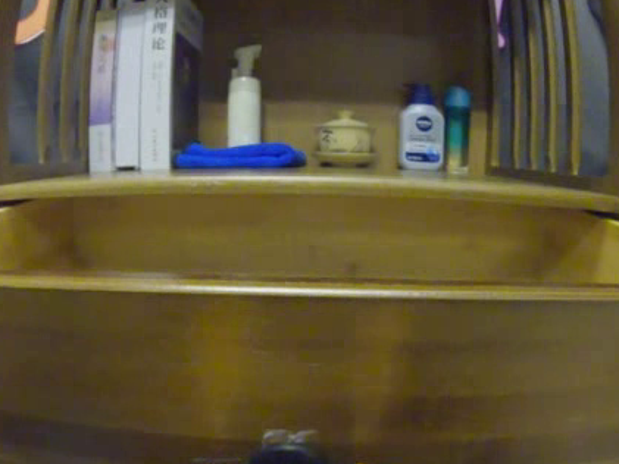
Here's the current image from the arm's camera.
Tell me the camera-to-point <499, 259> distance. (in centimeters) 39.7
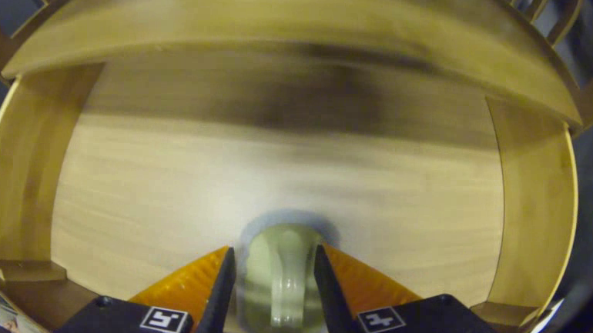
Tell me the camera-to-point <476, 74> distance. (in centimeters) 10.1
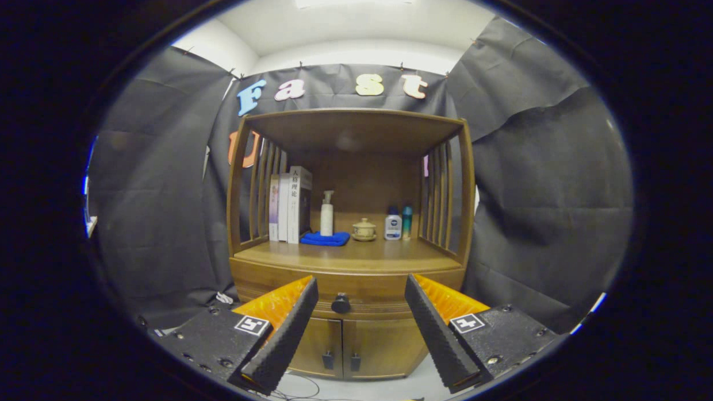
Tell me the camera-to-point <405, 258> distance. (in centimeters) 43.3
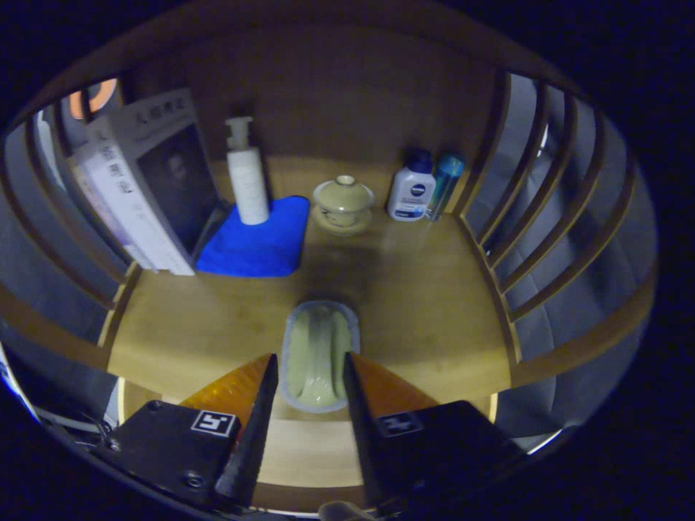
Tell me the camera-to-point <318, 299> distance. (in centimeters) 26.3
